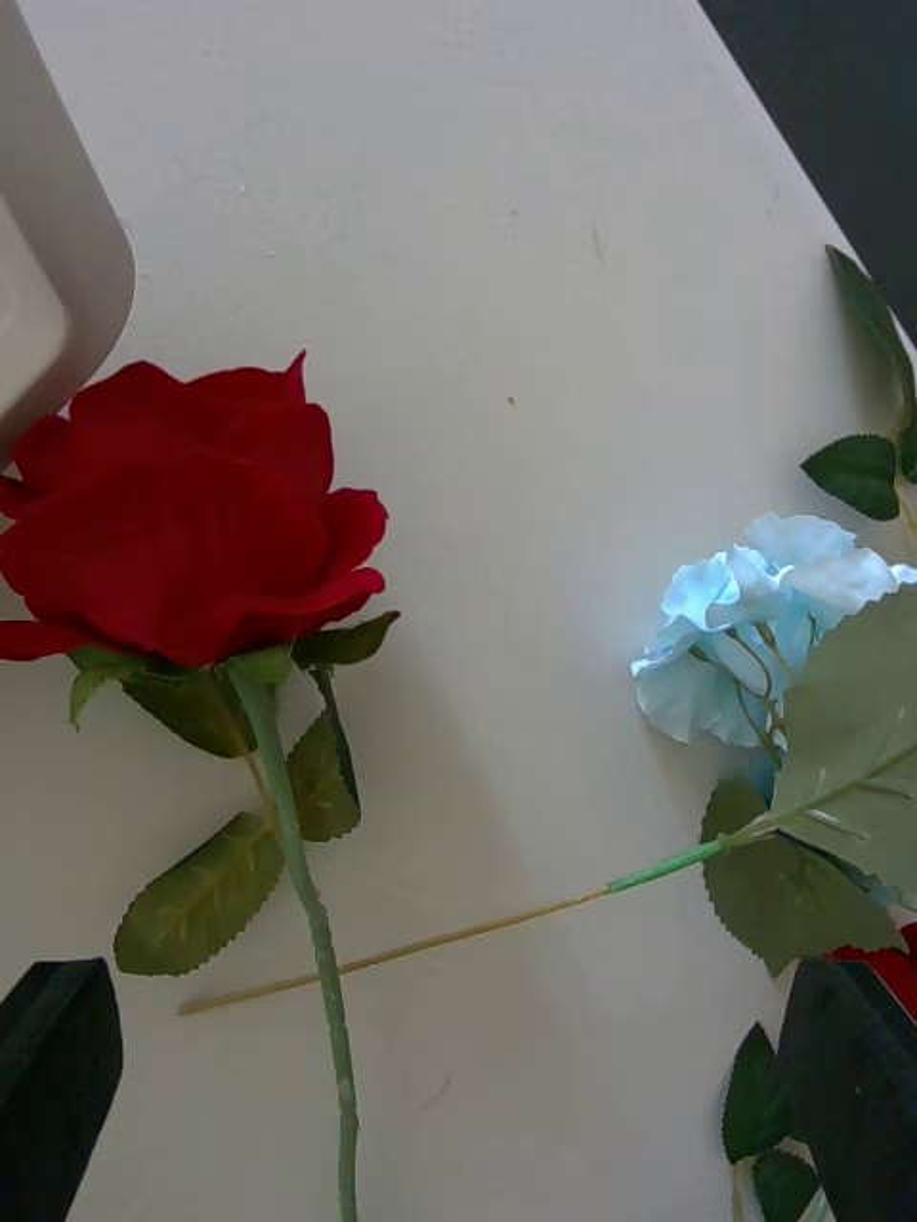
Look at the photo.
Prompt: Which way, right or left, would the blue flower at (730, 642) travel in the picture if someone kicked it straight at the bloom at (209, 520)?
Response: left

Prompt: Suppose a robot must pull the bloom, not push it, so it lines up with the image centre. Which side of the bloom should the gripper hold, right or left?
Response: right

